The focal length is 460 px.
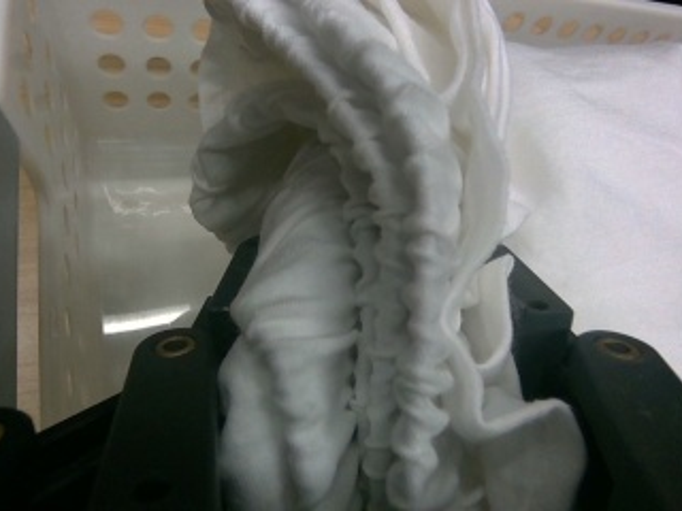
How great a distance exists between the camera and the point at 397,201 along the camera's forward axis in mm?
72

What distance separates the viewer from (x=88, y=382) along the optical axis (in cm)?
12.6

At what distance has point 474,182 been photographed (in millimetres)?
71

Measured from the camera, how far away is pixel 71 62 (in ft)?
0.469

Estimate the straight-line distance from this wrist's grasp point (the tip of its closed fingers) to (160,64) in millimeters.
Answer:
107

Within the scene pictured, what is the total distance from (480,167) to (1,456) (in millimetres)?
75

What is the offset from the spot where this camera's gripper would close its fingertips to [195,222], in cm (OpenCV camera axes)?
(-6.3, -1.9, 6.5)

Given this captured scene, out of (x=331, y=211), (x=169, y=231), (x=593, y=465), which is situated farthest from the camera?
(x=169, y=231)

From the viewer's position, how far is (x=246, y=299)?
8.1cm

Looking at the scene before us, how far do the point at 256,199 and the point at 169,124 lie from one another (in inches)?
3.38

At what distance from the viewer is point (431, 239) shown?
0.226 ft

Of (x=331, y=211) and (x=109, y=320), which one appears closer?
(x=331, y=211)

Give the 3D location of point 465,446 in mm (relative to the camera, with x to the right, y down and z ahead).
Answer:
(18, 28, 69)

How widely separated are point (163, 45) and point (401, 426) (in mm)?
141

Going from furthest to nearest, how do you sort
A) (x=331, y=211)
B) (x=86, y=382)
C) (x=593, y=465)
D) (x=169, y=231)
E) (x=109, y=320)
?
(x=169, y=231), (x=109, y=320), (x=86, y=382), (x=331, y=211), (x=593, y=465)

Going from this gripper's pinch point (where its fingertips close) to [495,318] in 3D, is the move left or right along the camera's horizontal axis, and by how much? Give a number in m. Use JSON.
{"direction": "right", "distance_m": 0.018}

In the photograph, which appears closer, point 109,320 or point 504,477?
point 504,477

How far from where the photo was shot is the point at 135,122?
0.563ft

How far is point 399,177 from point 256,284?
0.103 ft

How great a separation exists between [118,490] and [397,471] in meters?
0.038

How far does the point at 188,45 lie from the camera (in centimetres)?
15.2

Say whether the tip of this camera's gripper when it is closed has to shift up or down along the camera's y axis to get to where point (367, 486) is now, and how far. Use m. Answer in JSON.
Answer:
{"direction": "down", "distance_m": 0.029}

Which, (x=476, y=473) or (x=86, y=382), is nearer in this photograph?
(x=476, y=473)

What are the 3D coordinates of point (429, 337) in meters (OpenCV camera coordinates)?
(0.013, 0.012, 0.069)

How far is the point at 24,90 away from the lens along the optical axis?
0.338 ft

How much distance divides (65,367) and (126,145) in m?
0.096

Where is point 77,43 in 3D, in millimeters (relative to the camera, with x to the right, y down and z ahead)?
(-82, -66, 139)
